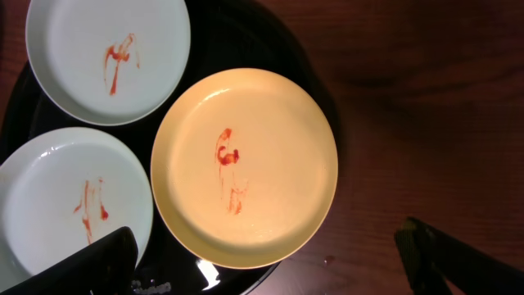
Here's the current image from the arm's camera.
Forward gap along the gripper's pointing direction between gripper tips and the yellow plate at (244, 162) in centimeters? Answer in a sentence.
In the pointing direction, the distance still to close between the jaws and the yellow plate is 16.0 cm.

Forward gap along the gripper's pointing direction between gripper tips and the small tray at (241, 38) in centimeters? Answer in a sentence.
In the pointing direction, the distance still to close between the jaws and the small tray is 23.4 cm.

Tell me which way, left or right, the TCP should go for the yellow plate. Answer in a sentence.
To line up with the yellow plate, the gripper must shift left.

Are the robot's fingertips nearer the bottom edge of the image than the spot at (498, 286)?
No.

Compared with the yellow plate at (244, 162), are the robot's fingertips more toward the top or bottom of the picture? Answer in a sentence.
The robot's fingertips are nearer the bottom of the picture than the yellow plate at (244, 162).

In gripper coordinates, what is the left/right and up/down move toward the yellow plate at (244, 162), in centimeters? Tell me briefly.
Shift 1.6 cm to the left and 5.2 cm down.

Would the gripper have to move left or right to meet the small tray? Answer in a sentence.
To bring the tool in line with the small tray, nudge it left.

